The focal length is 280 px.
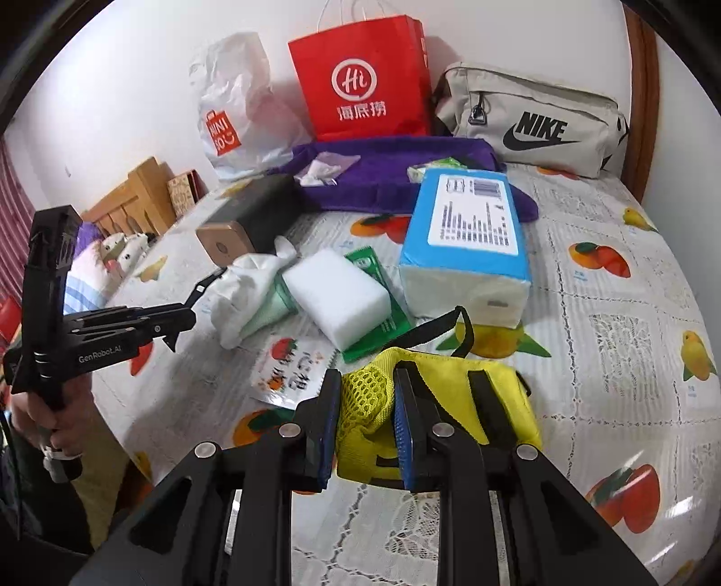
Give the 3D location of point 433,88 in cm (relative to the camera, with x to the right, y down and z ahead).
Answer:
(13.3, -43.1, 41.1)

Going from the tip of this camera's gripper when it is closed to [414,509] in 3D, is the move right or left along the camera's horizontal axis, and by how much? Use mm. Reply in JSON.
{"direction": "right", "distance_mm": 26}

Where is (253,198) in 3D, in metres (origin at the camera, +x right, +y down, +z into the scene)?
(-0.131, -0.126, 0.287)

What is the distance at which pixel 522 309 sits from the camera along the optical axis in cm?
17.3

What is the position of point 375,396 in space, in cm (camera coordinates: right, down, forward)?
(0.3, 3.4, 10.3)

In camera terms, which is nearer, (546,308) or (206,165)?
(546,308)

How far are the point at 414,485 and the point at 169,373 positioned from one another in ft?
0.866

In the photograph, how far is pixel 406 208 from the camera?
12.17 inches

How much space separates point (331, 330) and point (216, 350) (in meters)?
0.129

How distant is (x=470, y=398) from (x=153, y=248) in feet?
1.934

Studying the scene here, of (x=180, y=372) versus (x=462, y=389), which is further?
(x=180, y=372)

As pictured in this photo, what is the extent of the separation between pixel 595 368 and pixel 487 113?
41.6cm

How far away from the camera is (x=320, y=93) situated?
0.408m

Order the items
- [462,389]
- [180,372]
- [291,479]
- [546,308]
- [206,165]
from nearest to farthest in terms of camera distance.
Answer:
[291,479], [462,389], [546,308], [180,372], [206,165]

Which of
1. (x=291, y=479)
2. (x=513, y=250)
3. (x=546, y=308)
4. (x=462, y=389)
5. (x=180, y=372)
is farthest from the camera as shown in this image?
(x=180, y=372)

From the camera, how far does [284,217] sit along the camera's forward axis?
1.061 ft

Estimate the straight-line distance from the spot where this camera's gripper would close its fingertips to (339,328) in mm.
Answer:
61

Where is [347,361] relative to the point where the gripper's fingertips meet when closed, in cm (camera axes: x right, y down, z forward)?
(-1.5, 0.3, 6.7)

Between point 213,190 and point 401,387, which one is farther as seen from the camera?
point 213,190

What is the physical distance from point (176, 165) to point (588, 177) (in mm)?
1198

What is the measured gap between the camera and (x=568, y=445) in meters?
0.125

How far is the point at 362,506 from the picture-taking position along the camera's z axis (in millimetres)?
130

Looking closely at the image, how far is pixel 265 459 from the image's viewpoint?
6.2 centimetres

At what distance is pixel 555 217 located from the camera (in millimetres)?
273

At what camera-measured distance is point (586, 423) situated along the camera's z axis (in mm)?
129

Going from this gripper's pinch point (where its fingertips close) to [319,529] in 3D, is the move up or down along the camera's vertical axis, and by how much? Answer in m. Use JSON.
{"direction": "down", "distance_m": 0.095}

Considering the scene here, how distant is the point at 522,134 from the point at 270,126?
18.05 inches
